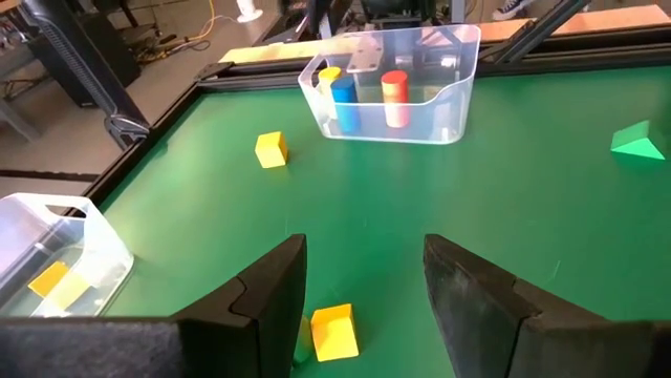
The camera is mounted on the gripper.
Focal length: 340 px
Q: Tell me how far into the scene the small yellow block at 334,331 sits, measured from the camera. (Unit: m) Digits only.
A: 0.25
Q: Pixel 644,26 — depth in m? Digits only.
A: 0.44
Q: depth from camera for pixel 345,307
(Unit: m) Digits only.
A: 0.26
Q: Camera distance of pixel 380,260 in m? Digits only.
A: 0.30
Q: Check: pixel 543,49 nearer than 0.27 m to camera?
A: no
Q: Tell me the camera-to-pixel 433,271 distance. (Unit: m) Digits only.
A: 0.10
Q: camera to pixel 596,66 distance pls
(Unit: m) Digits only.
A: 0.42
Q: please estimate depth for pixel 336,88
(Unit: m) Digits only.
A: 0.40
